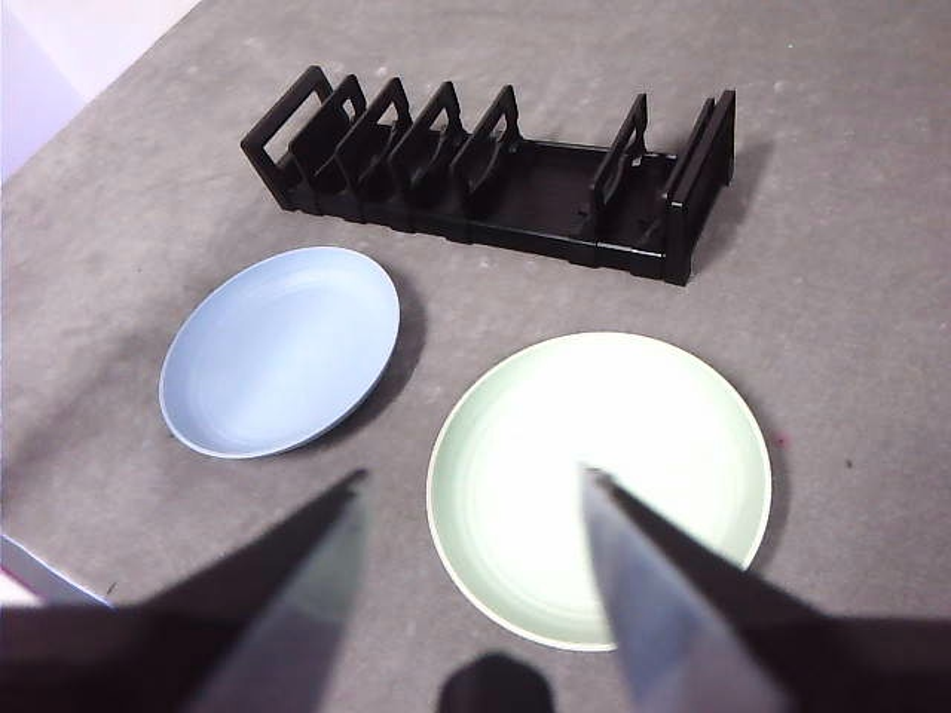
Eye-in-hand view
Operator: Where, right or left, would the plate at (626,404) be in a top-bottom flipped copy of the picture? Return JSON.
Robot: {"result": "right"}
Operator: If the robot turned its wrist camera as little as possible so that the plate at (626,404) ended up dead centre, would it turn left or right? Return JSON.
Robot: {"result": "right"}
